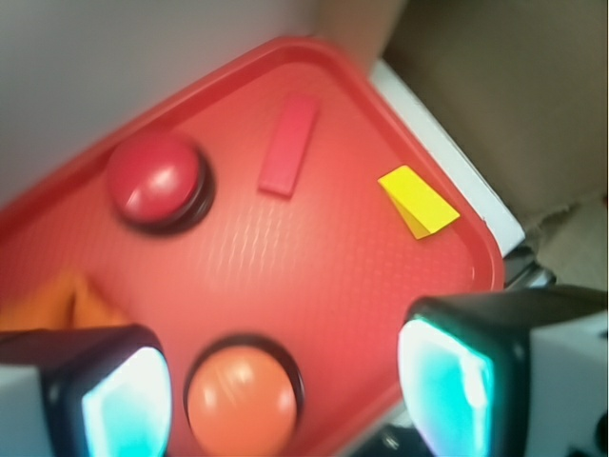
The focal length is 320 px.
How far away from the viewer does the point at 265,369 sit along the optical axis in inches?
8.63

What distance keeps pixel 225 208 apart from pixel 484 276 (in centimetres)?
22.9

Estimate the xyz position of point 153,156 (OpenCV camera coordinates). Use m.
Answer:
(-0.110, -0.062, 0.251)

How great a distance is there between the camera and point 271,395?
0.215 m

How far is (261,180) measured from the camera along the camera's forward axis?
270 millimetres

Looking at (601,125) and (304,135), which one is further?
(304,135)

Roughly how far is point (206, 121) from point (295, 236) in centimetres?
13.5

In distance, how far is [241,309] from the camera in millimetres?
258

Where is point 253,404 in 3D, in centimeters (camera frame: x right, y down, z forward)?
(-2.5, 11.8, 21.2)

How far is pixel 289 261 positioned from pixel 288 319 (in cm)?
4.8

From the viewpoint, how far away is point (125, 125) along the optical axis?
0.273 m

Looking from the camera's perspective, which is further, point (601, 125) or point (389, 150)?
point (389, 150)

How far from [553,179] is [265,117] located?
0.815 feet

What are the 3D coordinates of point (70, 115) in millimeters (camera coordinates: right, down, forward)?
(-176, -95, 240)

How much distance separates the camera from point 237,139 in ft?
0.935

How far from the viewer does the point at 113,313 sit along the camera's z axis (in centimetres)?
25.2

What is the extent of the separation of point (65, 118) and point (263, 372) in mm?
251

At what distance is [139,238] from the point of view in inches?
10.50

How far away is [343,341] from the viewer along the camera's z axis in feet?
0.842

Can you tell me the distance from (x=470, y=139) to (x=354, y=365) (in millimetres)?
228
